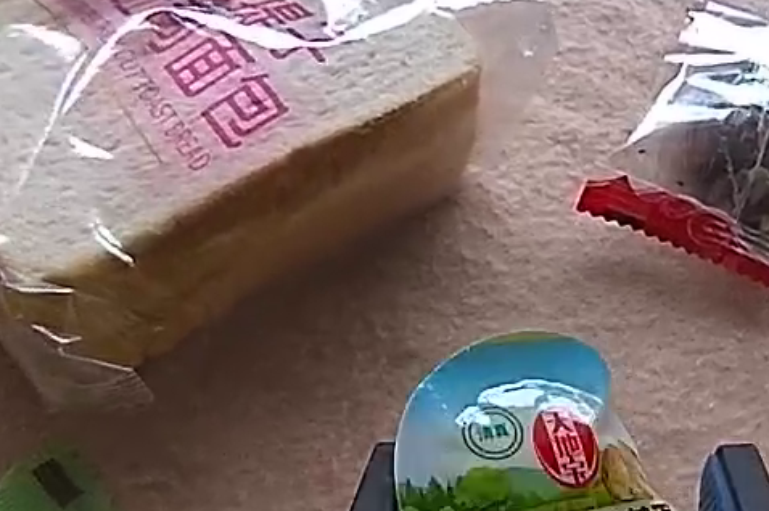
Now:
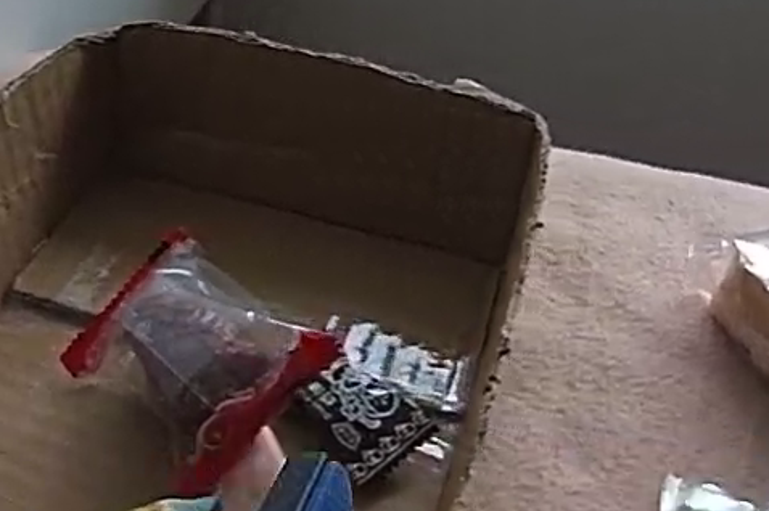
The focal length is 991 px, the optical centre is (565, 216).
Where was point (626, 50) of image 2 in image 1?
out of view
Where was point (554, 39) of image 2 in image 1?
out of view
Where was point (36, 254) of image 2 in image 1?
out of view
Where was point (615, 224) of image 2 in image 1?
out of view
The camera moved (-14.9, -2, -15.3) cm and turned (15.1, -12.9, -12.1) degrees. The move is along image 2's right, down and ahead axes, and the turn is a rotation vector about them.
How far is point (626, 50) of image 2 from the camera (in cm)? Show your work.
In image 1: out of view, so can't triangulate
Depth ~ 86.0 cm
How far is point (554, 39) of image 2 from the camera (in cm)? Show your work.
In image 1: out of view, so can't triangulate
Depth ~ 85.4 cm
